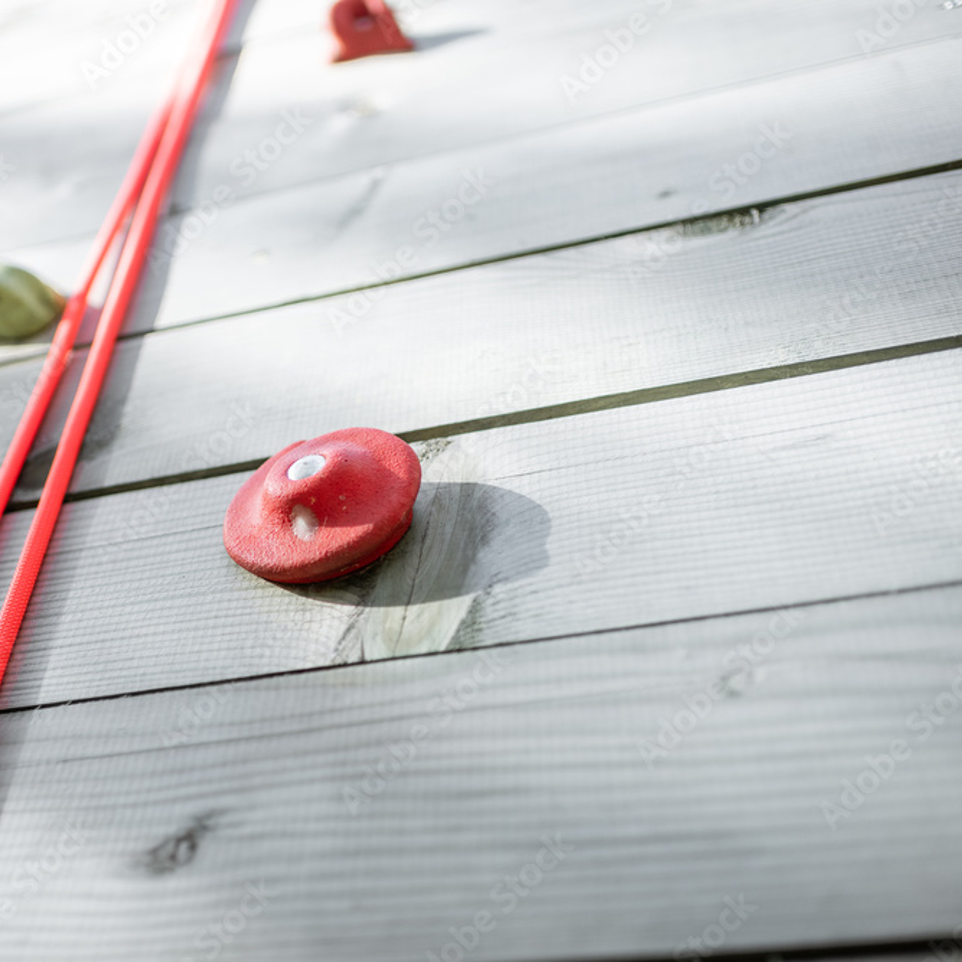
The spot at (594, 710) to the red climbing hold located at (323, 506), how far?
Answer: 0.158 m
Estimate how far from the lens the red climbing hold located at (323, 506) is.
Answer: 0.644 m
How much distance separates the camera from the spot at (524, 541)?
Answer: 0.635 m
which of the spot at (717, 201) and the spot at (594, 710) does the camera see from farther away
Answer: the spot at (717, 201)
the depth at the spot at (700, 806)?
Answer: 0.538 m
